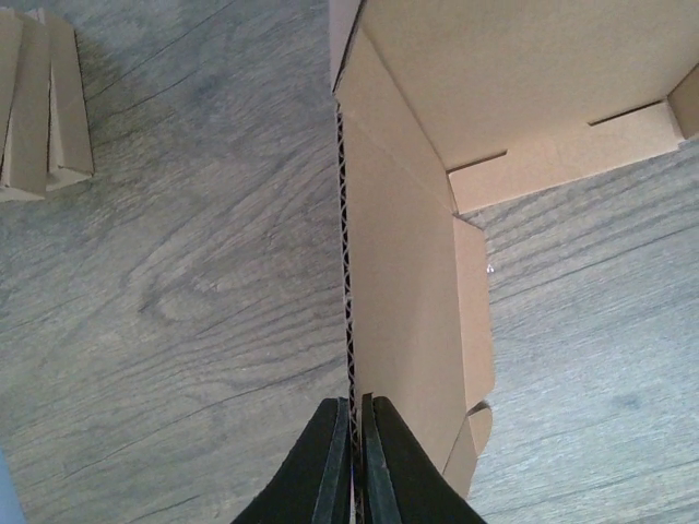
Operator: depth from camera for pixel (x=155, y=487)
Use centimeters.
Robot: Depth: 36.4 centimeters.
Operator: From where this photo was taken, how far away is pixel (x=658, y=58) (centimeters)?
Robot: Estimated at 18.2 centimeters.
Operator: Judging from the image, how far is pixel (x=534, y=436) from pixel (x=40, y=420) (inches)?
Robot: Just about 16.9 inches.
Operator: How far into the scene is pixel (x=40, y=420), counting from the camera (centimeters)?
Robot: I'd estimate 39.4 centimeters.
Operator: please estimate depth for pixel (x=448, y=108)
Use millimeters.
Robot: Its depth is about 185 millimeters.
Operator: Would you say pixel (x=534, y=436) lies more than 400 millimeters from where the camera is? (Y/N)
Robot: N
